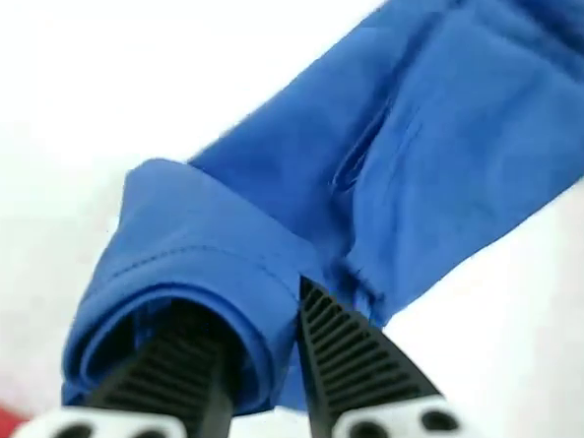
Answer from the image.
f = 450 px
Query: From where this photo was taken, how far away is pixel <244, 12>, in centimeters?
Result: About 18.7 cm from the camera.
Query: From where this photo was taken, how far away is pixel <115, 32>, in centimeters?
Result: About 19.4 cm from the camera.
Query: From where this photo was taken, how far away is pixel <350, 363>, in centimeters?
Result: About 9.1 cm from the camera.
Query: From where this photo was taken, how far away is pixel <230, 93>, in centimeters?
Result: About 19.9 cm from the camera.
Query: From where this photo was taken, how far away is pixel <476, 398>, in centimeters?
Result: About 23.7 cm from the camera.
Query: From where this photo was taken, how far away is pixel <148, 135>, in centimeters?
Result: About 20.9 cm from the camera.
